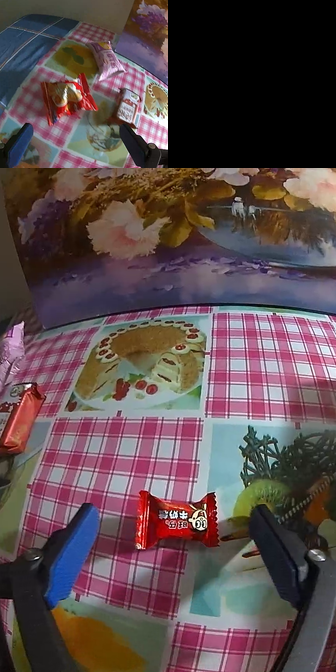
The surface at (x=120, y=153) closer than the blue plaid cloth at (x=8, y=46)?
yep
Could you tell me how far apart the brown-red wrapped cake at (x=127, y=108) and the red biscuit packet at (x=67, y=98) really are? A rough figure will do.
Looks like 11 centimeters.
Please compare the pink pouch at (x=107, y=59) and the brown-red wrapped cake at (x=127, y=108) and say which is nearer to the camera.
Looks like the brown-red wrapped cake.
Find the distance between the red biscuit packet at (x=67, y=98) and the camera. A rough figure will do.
Depth: 15 centimeters.
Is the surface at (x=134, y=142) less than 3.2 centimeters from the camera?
nope
